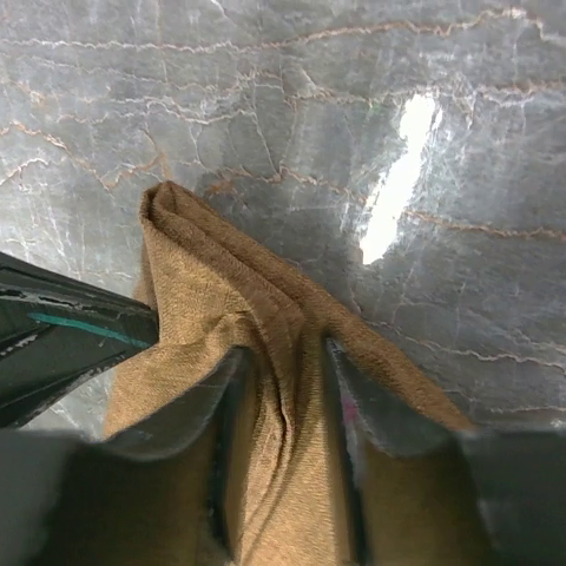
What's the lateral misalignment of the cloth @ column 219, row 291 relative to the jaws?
Relative to the jaws, the side-to-side position of the cloth @ column 219, row 291 is 0.8 inches to the left.
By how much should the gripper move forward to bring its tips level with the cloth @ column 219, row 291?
For the fingertips to be even with the cloth @ column 219, row 291, the arm must advance 0.4 inches.
